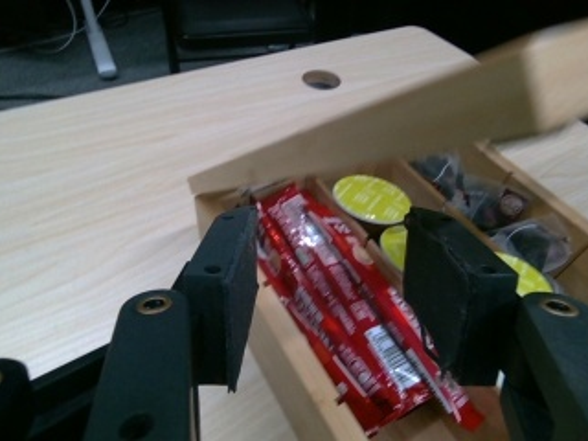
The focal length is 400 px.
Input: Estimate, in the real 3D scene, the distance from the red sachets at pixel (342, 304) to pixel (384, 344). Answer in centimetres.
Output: 3.1 cm
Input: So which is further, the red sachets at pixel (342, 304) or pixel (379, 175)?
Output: pixel (379, 175)
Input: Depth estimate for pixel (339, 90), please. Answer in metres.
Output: 0.497 m
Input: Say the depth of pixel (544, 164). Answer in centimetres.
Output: 42.6 cm
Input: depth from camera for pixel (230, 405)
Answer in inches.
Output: 9.6 in
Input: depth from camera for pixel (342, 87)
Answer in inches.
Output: 19.9 in
